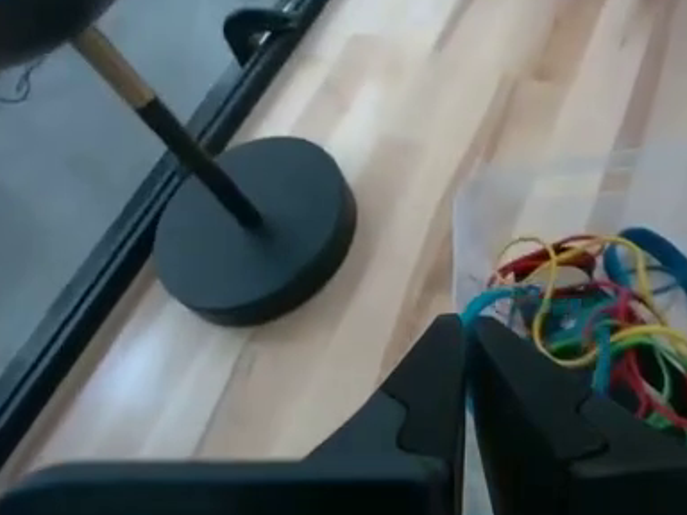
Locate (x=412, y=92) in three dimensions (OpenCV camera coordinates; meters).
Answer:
(0.058, -0.138, 0.475)

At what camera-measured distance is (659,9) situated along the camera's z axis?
425 millimetres

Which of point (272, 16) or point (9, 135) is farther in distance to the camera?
point (9, 135)

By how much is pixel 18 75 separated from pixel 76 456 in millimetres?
2618

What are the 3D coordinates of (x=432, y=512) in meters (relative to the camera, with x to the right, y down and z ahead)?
(0.006, 0.016, 0.036)

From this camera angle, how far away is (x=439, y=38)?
1.630 ft

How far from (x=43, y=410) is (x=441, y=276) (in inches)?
11.78

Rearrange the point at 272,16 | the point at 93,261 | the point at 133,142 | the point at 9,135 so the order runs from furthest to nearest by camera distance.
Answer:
the point at 9,135, the point at 133,142, the point at 272,16, the point at 93,261

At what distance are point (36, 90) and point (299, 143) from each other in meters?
2.415

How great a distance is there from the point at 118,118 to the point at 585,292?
7.101 feet

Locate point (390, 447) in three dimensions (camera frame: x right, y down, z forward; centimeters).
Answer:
(0.5, 2.0, 6.1)

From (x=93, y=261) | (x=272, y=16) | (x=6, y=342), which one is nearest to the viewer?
(x=93, y=261)

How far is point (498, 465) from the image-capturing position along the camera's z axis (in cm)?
8.1

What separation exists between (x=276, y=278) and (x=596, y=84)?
0.274 meters

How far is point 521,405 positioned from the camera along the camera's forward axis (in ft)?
0.227

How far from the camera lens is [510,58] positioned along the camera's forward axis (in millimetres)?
455

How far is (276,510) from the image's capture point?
36 millimetres

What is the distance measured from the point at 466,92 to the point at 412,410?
0.424 m

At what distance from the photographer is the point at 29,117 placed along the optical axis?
238.4 centimetres

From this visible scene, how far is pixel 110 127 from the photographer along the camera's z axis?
2.171 meters

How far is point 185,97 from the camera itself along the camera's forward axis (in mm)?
2115

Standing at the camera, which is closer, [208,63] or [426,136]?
[426,136]

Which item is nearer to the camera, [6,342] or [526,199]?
[526,199]
